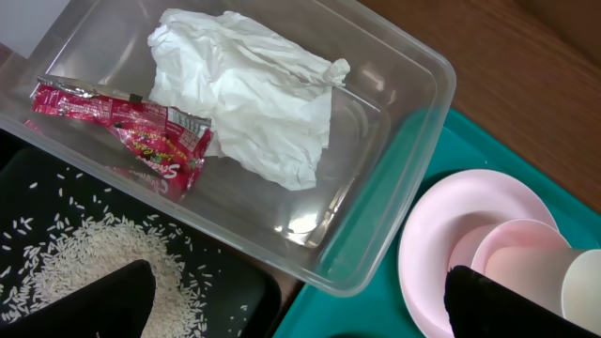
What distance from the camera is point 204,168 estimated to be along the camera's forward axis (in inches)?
11.30

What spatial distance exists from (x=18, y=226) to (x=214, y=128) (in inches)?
7.26

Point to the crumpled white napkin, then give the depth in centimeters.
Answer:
(250, 94), 27.2 centimeters

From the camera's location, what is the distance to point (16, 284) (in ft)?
0.817

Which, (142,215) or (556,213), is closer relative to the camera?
(142,215)

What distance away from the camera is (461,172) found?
0.309 m

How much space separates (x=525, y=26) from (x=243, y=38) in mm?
357

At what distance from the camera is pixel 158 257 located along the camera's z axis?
26.9 cm

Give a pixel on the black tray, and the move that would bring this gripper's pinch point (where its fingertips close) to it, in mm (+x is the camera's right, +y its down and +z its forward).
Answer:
(235, 291), offset (-60, 77, 182)

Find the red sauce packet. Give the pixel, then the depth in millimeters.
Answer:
(131, 131), 257 millimeters

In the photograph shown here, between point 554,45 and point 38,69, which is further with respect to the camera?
point 554,45

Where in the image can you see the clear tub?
[394, 207]

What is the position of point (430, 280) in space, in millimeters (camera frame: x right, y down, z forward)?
(131, 111, 307)

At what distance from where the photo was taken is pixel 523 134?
1.167 ft

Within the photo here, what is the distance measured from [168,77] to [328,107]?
147mm

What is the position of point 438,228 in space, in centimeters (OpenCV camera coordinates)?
(14.1, 6.0, 31.4)

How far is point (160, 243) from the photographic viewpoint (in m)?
0.271

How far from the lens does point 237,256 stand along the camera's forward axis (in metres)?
0.282

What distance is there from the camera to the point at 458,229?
319mm

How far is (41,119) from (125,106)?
8.4 centimetres

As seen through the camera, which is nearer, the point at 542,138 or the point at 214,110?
the point at 214,110
